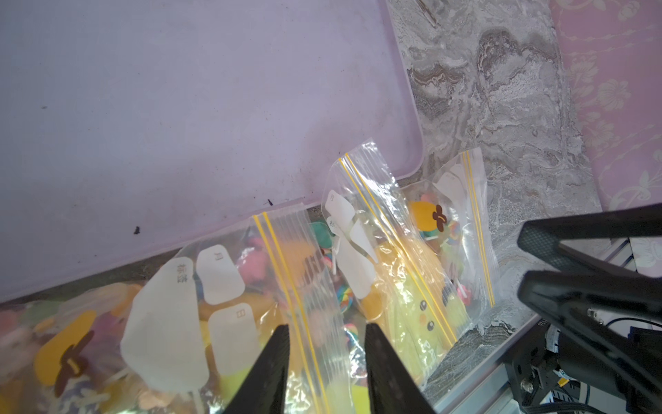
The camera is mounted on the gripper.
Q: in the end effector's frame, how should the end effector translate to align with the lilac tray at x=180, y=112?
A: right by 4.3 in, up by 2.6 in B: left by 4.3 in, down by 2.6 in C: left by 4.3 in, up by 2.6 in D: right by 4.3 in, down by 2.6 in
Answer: C
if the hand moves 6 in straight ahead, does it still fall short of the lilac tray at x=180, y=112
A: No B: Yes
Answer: A
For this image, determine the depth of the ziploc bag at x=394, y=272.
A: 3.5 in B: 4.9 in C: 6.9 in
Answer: C
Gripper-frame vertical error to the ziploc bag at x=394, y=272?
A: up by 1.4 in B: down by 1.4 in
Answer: B
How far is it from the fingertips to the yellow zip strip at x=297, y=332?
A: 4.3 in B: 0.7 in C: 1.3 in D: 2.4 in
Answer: C
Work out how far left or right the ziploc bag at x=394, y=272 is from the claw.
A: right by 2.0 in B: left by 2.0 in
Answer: A
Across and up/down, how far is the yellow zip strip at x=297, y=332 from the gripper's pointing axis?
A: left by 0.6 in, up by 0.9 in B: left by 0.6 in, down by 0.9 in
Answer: B
